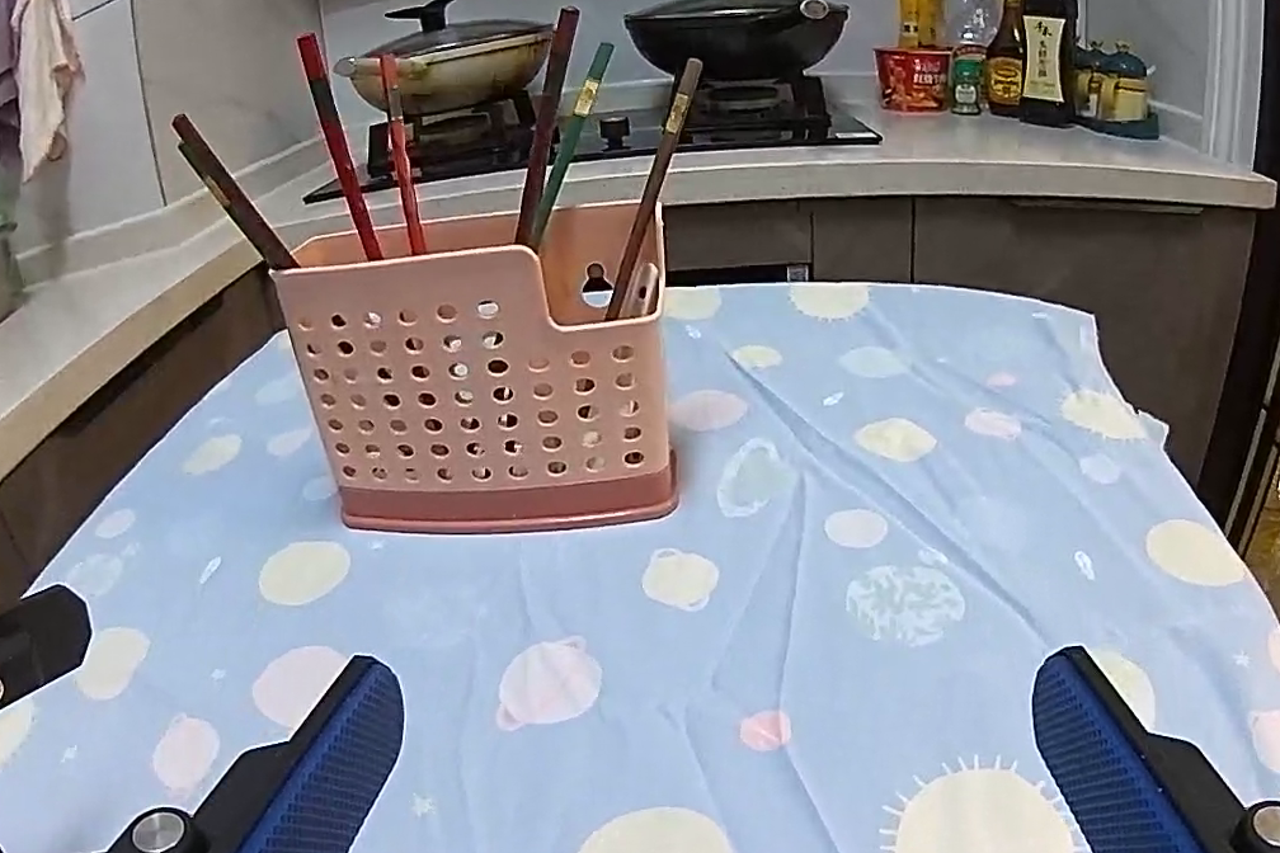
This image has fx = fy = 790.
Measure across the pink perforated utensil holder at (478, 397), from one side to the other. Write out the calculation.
True span ≈ 15.7 cm
Edges: (466, 218), (484, 530)
Apparent span = √((484 - 466)² + (530 - 218)²) = 313 px
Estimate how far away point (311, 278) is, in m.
0.32
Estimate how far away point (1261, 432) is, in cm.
99.0
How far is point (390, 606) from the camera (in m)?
0.34
